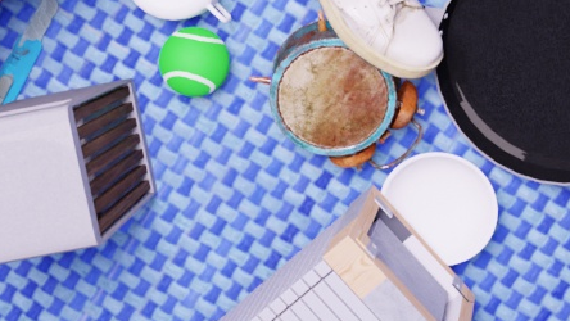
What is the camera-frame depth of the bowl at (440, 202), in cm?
111.1
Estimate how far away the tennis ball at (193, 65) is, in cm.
109.6
